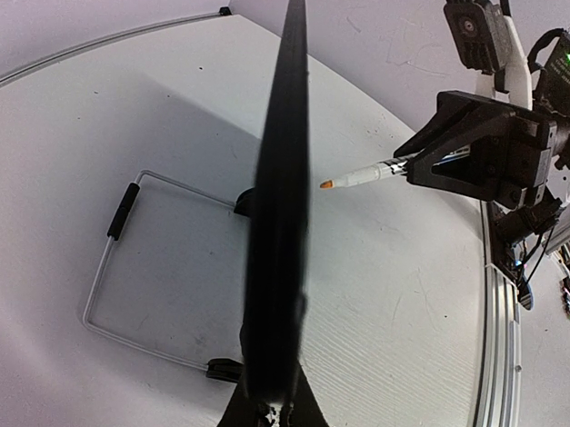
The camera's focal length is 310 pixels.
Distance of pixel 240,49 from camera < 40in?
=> Yes.
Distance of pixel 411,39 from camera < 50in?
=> Yes.
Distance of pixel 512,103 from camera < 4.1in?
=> No.
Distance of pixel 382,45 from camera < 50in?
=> Yes.
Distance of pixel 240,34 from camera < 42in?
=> Yes.
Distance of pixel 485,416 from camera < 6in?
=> No.
